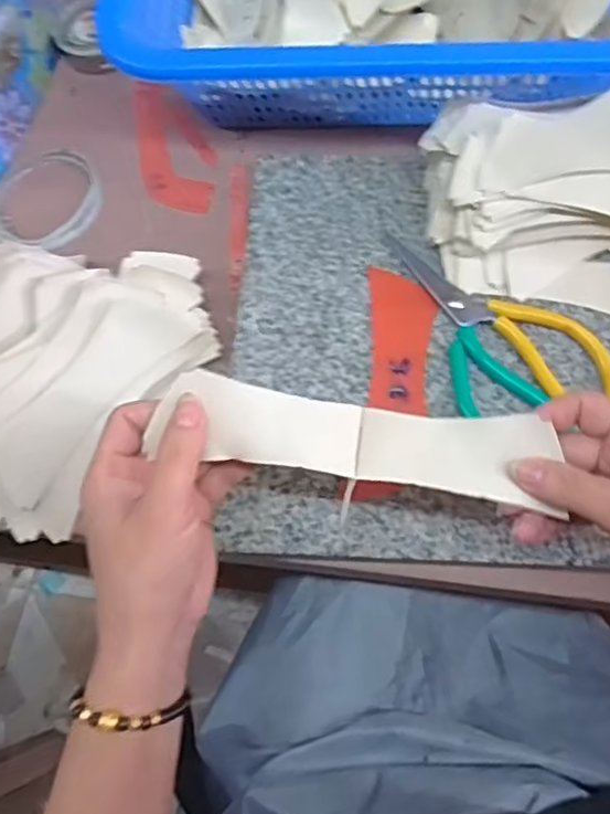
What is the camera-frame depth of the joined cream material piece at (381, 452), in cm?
35.7
